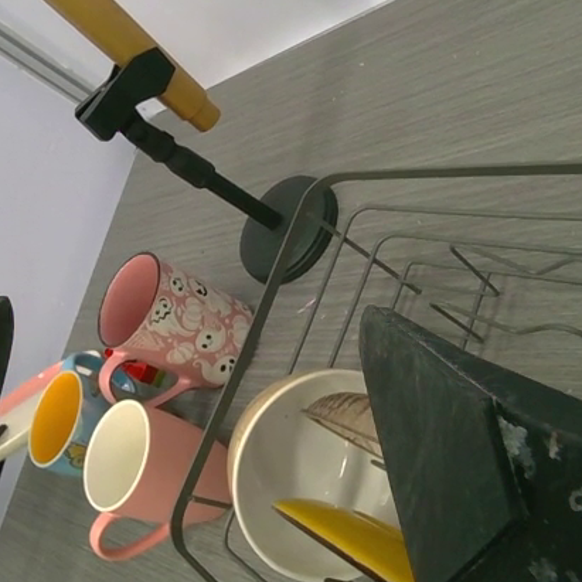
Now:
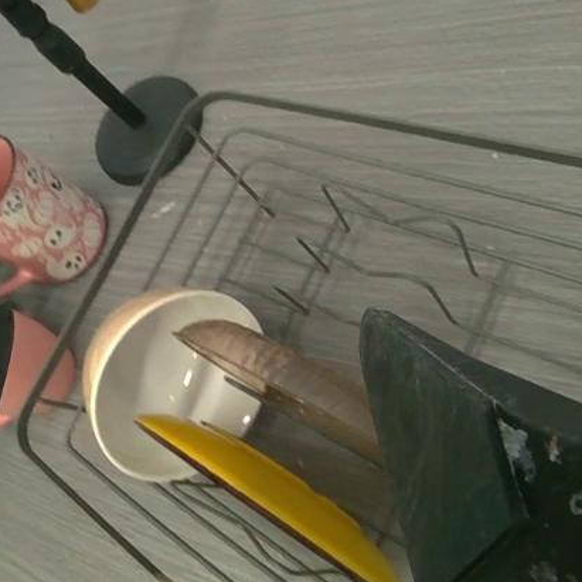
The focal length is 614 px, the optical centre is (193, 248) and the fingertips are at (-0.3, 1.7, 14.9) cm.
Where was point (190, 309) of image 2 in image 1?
[327, 390]
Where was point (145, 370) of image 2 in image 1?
[297, 464]
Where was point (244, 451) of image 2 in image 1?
[384, 531]
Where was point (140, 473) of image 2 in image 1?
[300, 575]
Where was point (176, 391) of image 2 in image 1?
[332, 485]
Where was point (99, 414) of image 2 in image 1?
[242, 505]
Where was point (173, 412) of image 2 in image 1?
[320, 500]
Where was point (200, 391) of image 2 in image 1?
[359, 484]
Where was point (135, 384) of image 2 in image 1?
[288, 480]
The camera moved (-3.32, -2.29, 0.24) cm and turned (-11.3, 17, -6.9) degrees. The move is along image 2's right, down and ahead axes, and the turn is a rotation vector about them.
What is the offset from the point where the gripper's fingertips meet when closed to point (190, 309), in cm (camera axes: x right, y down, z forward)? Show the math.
Match in image 1: (327, 390)
Lens distortion: small
With the camera's turn undone = (327, 390) rotated by (11.3, -17, 6.9) degrees = (131, 268)
Shift in x = 131 − 190 = -59 px
Pixels from centre = 131 − 193 = -62 px
Depth = (focal length × move right − pixels from centre × move ahead) / shift = (614 × (-3.32) − (-62) × 0.24) / (-59) = (-2038.48 − (-14.88)) / (-59) = -2023.6 / (-59) = 34.3 cm
Right of the camera = (x − centre x) × depth / focal length = (190 − 193) × 34.3 / 614 = -0.2 cm
Down from the camera = (y − centre y) × depth / focal length = (309 − 248) × 34.3 / 614 = 3.4 cm
Offset = (right, down, depth) − fingertips = (-0.2, 3.4, 34.3) − (-0.3, 1.7, 14.9) = (0.1, 1.7, 19.4) cm
If I closed now, would that point be between the fingertips? no
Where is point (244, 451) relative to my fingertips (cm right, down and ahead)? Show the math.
Match in image 1: (384, 531)
Lens distortion: small
With the camera's turn undone = (384, 531) rotated by (11.3, -17, 6.9) degrees = (165, 395)
Shift in x = 165 − 244 = -79 px
Pixels from centre = 165 − 193 = -28 px
Depth = (focal length × move right − pixels from centre × move ahead) / shift = (614 × (-3.32) − (-28) × 0.24) / (-79) = (-2038.48 − (-6.72)) / (-79) = -2031.76 / (-79) = 25.7 cm
Right of the camera = (x − centre x) × depth / focal length = (244 − 193) × 25.7 / 614 = 2.1 cm
Down from the camera = (y − centre y) × depth / focal length = (451 − 248) × 25.7 / 614 = 8.5 cm
Offset = (right, down, depth) − fingertips = (2.1, 8.5, 25.7) − (-0.3, 1.7, 14.9) = (2.4, 6.8, 10.8) cm
If I closed now, would that point be between the fingertips? no
